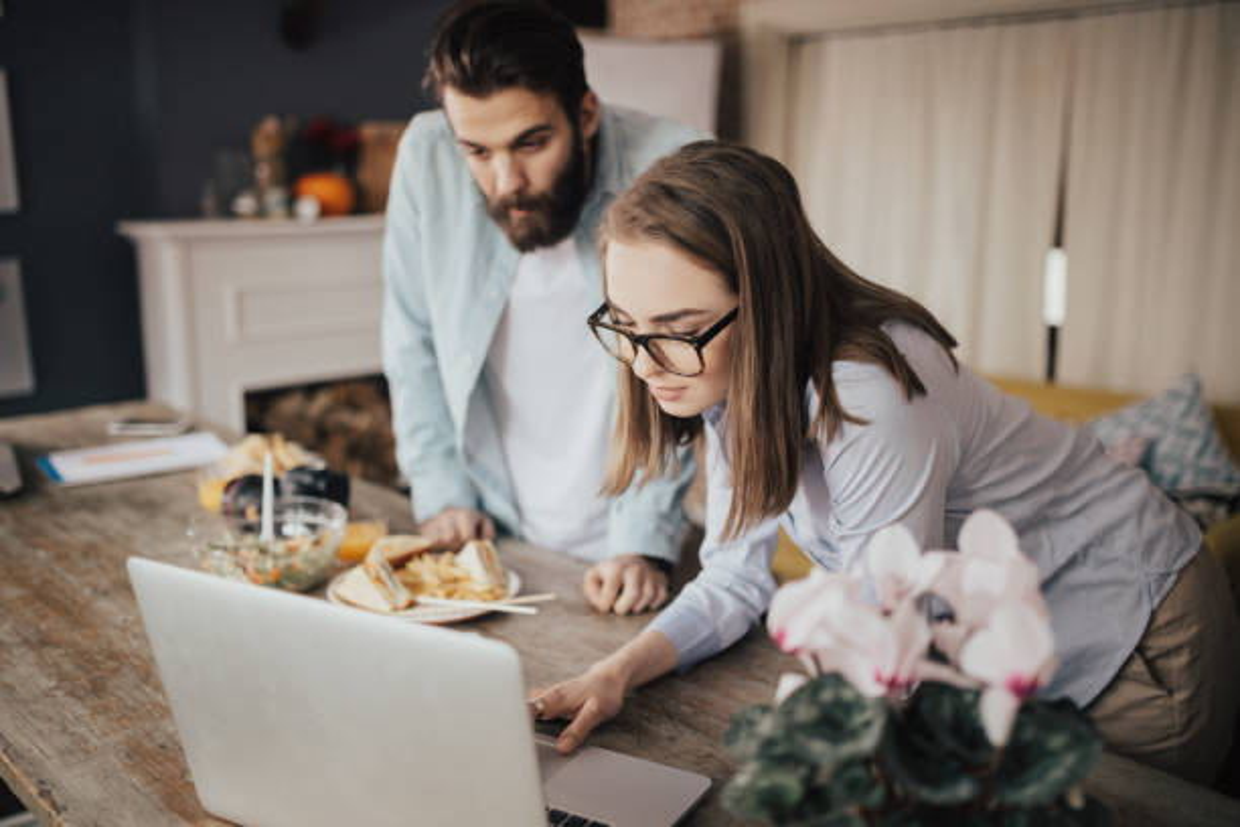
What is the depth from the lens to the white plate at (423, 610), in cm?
143.0
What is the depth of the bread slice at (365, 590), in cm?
146.5
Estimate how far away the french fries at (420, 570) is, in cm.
150.9
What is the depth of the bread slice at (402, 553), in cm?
159.3
